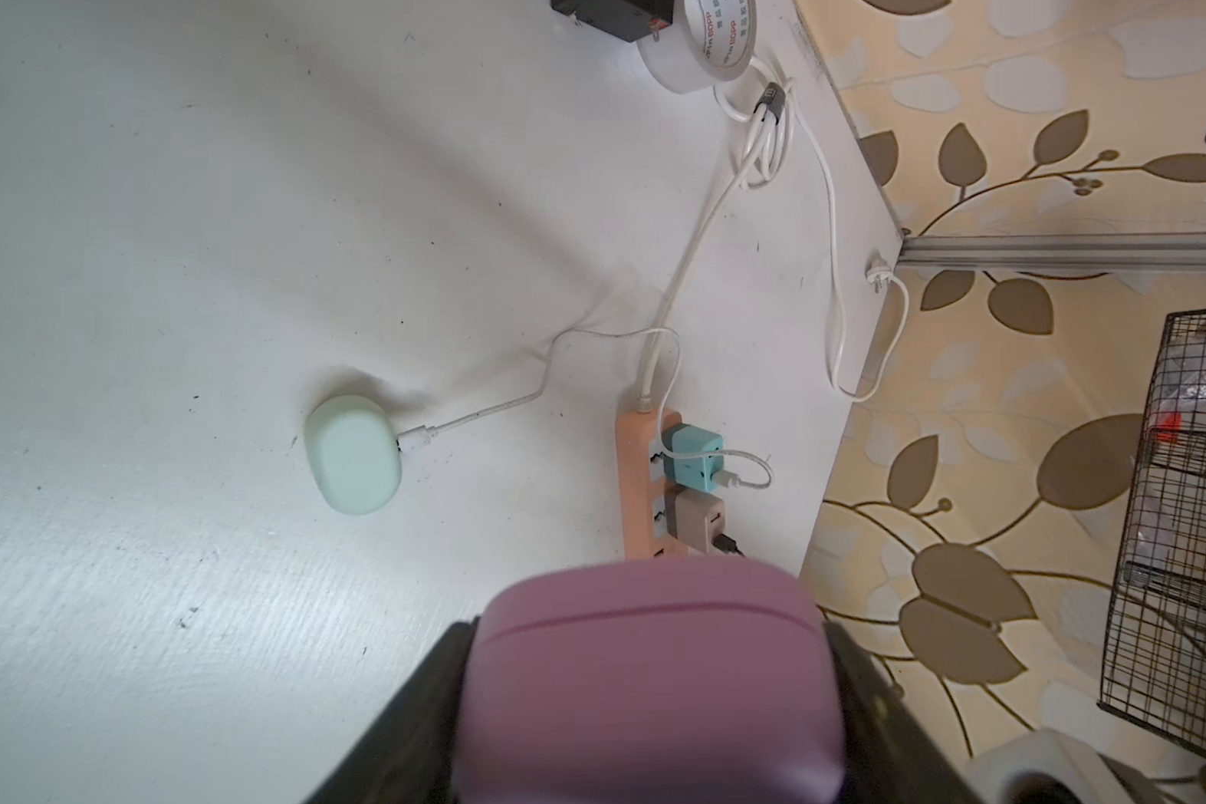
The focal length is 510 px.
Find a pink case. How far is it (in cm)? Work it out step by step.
Position in the image: (651, 700)
Opposite edges: (463, 688), (836, 688)
Size in the image = 836 - 463 = 373 px
Physical size ~ 5.1 cm
Depth = focal length * physical size / size in the image = 510 * 5.1 / 373 = 7.0 cm
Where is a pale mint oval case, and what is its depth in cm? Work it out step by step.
Position in the image: (354, 457)
Opposite edges: (339, 396), (367, 514)
Size in the image = sqrt((367 - 339)**2 + (514 - 396)**2) = 121 px
Physical size ~ 6.0 cm
Depth = focal length * physical size / size in the image = 510 * 6.0 / 121 = 25.3 cm
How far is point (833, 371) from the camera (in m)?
0.67
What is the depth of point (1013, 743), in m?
0.15
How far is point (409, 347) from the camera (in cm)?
30.2
